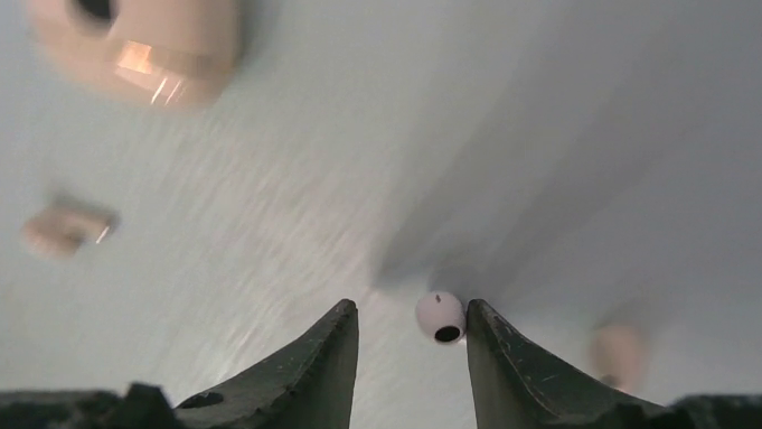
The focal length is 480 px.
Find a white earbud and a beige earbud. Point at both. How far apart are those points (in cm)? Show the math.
White earbud: at (439, 315), depth ≈ 14.4 cm
Beige earbud: at (64, 226), depth ≈ 17.3 cm
Offset in the image plane ≈ 13.7 cm
Depth offset = 17.3 - 14.4 = 2.9 cm
Straight-line distance = √(offset in the image plane² + depth offset²) = √(13.7² + 2.9²) = 14.0 cm
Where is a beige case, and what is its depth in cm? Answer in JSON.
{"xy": [140, 36], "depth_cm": 11.2}
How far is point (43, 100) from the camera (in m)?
0.15
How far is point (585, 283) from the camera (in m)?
0.14
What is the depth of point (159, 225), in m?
0.17
